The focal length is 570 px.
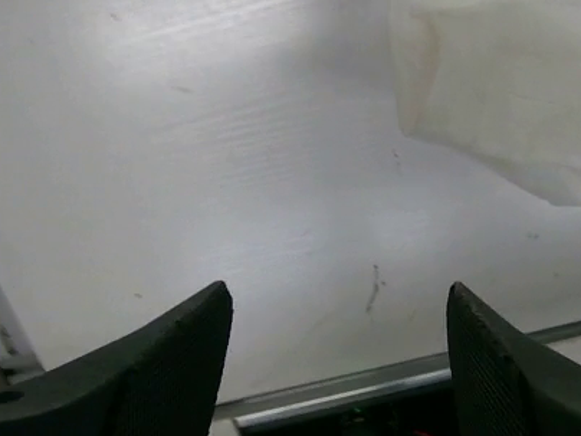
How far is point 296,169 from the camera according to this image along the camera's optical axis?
390 millimetres

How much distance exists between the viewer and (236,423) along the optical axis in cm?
46.8

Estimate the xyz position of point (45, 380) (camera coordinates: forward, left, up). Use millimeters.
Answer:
(87, 36, -24)

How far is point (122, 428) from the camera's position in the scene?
82 mm

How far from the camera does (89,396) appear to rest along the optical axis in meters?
0.077

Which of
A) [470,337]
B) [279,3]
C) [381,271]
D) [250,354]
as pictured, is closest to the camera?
[470,337]

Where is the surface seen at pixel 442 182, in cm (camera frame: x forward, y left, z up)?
(38.7, -10.6, 2.5)

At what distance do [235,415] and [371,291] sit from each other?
0.513 ft

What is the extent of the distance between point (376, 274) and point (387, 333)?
0.053 m

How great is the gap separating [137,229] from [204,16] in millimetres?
154

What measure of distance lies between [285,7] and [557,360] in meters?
0.310

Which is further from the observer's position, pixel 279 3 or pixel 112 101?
pixel 112 101

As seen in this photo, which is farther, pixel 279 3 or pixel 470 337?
pixel 279 3

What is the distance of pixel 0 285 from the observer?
437 mm

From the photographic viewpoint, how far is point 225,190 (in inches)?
15.71

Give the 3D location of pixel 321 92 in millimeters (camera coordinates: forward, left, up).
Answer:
(371, -21, 82)

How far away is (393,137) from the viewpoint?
1.240 feet

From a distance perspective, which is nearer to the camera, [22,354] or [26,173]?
[26,173]

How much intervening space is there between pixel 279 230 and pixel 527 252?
18.4 cm

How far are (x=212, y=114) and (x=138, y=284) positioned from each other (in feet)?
0.459

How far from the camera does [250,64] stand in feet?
1.204

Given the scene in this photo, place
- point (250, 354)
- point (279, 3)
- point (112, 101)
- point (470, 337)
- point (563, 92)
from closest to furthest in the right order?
1. point (470, 337)
2. point (563, 92)
3. point (279, 3)
4. point (112, 101)
5. point (250, 354)

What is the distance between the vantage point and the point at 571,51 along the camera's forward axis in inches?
13.29
